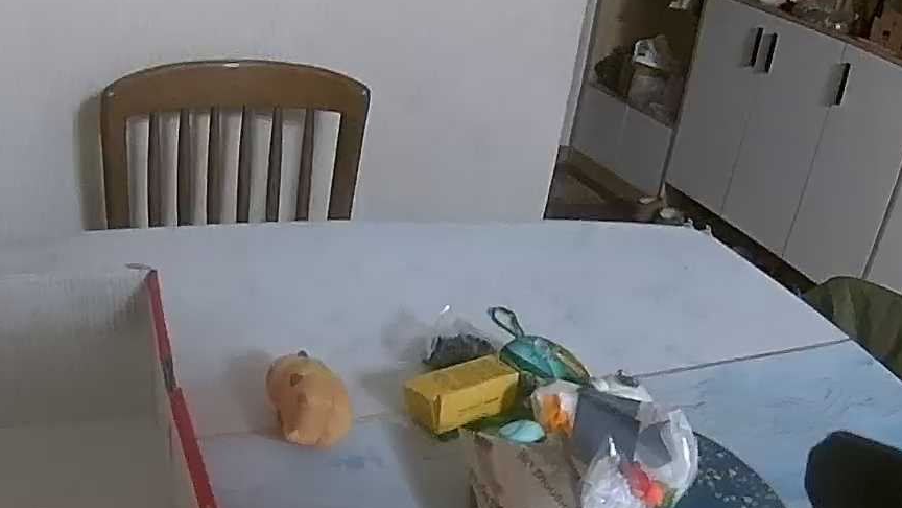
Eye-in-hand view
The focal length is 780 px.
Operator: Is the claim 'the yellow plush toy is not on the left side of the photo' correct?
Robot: no
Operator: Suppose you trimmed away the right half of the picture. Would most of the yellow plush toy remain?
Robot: yes
